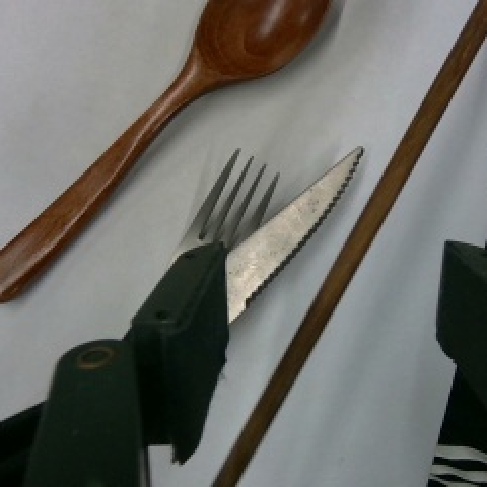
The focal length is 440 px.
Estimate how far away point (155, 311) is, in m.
0.07
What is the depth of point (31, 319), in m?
0.16
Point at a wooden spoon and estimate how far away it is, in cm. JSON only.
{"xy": [143, 143], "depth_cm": 16.8}
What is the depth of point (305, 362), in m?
0.17
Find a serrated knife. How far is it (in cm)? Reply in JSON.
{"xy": [295, 228], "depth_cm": 15.7}
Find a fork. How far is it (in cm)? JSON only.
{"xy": [201, 222], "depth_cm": 16.9}
